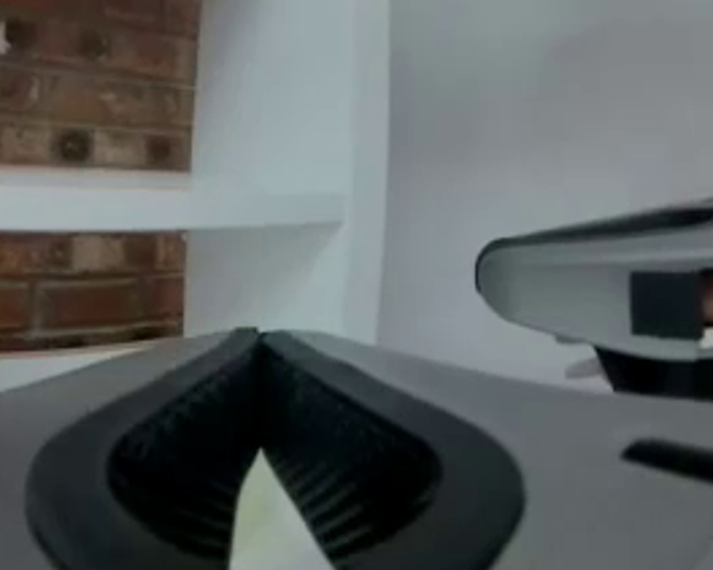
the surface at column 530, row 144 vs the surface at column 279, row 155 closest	the surface at column 279, row 155
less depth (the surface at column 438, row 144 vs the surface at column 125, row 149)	the surface at column 125, row 149
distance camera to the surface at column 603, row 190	43.7 centimetres
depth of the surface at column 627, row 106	39.4 centimetres
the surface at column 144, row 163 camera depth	38.3 centimetres
